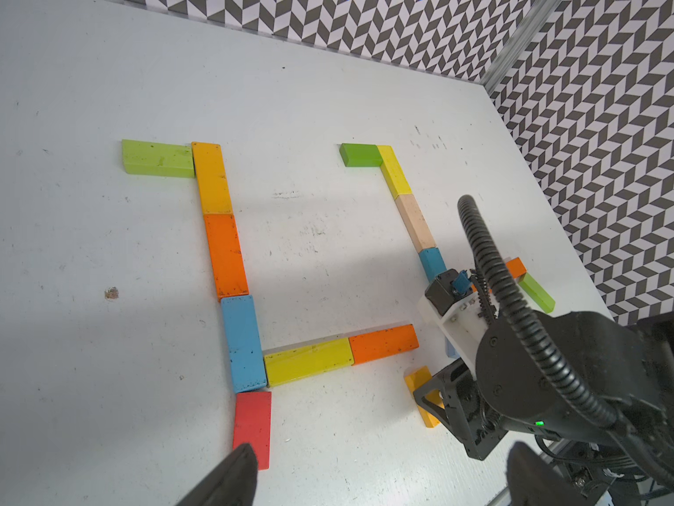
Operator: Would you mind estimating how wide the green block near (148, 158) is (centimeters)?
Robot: 3.5 cm
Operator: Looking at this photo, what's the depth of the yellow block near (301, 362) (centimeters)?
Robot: 30.0 cm
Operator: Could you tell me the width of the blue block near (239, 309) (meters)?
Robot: 0.028 m
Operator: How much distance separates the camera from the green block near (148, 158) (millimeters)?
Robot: 309 mm
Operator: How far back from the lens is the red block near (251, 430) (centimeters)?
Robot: 25.9 cm
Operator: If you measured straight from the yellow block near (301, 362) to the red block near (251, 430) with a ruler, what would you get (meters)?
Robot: 0.070 m
